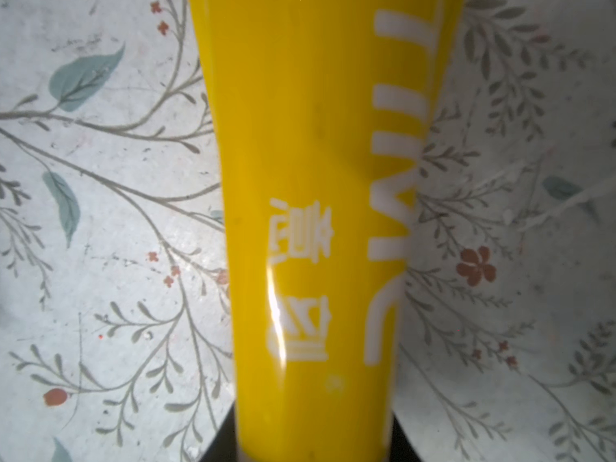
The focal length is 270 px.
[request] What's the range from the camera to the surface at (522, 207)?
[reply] around 3.8 inches
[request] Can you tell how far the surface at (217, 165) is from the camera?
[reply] around 3.9 inches
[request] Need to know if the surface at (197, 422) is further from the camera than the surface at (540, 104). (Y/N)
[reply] Y
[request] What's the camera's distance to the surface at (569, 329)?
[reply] around 4.0 inches
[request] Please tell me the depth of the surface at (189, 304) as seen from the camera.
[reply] around 4.3 inches
